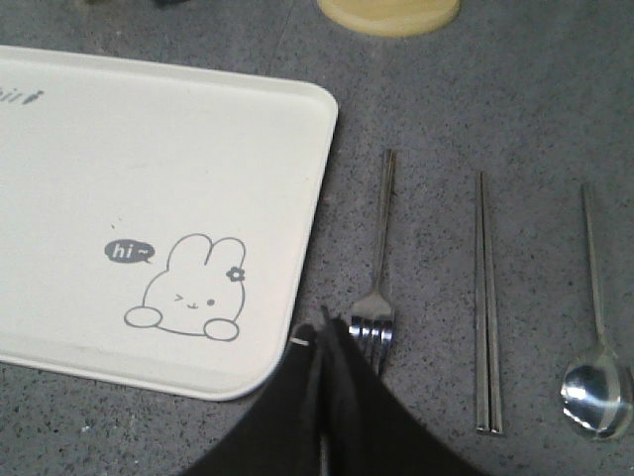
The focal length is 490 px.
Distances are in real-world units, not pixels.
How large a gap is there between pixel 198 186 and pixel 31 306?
12.7 cm

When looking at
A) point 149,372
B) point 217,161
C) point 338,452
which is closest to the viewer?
point 338,452

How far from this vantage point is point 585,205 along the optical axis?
0.34m

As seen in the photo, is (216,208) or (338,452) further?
(216,208)

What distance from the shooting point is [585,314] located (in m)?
0.29

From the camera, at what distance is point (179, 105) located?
401 millimetres

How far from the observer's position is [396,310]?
292 mm

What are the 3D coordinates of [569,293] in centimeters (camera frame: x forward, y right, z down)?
(30.1, 15.6, 4.1)

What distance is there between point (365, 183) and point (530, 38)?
257 millimetres

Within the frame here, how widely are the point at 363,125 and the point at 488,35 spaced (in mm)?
186

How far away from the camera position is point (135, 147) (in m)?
0.37

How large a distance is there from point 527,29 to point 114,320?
455 mm

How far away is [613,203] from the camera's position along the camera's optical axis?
0.34 metres

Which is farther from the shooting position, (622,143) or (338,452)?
(622,143)

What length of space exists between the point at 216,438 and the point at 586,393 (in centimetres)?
19.6

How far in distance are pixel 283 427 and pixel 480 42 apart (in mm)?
475

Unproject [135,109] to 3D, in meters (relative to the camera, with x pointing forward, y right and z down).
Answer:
(0.397, -0.144, -0.094)

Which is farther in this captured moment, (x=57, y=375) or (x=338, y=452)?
(x=57, y=375)

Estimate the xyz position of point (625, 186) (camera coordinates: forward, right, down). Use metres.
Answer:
(0.355, 0.225, -0.029)

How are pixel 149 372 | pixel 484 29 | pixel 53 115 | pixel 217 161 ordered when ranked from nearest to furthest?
pixel 149 372 → pixel 217 161 → pixel 53 115 → pixel 484 29

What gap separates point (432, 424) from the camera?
25.3cm

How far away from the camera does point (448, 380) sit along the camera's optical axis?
267 mm

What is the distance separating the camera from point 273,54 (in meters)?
0.45
